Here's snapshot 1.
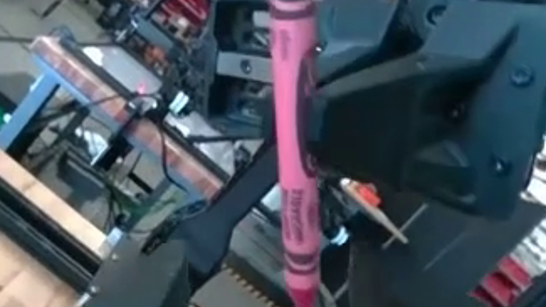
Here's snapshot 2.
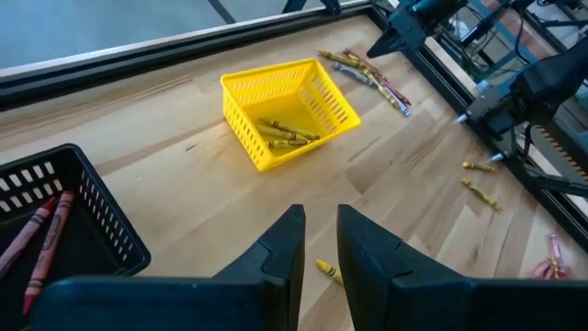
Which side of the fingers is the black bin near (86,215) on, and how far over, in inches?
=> 7.4 inches to the left, more or less.
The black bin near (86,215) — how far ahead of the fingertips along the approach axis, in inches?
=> About 4.9 inches along the axis.
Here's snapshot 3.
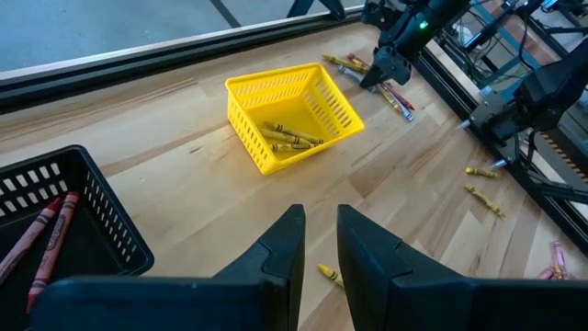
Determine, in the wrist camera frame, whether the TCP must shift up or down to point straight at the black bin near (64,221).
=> Down from the camera's view.
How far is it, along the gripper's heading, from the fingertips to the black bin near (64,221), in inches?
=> Estimated 4.4 inches.
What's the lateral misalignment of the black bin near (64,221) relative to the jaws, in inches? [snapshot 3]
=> It comes to 7.8 inches to the left.
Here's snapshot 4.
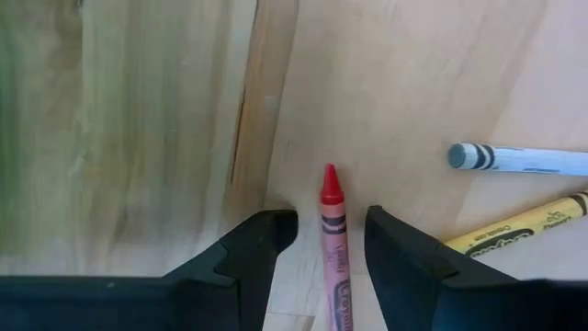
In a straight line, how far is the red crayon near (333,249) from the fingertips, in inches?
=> It measures 0.7 inches.
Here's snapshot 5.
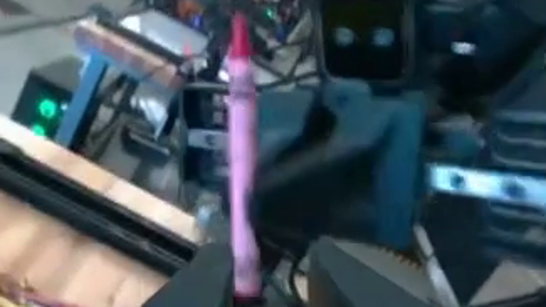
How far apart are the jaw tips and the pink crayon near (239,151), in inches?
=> Looks like 2.7 inches.
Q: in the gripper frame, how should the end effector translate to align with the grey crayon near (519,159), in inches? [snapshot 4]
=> Approximately 2.3 inches to the right and 1.1 inches up.
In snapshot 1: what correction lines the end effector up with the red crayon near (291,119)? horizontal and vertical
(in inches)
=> Shift it 0.2 inches to the right and 1.0 inches up.
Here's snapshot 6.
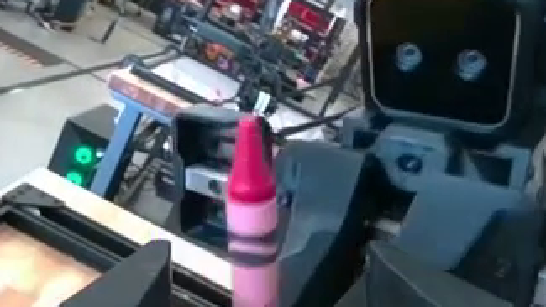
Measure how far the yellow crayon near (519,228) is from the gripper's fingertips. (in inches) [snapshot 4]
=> The gap is 2.6 inches.
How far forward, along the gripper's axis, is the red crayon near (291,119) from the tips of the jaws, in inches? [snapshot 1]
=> Approx. 0.6 inches.
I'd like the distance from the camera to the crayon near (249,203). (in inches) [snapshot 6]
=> The camera is 3.5 inches from the crayon near (249,203).
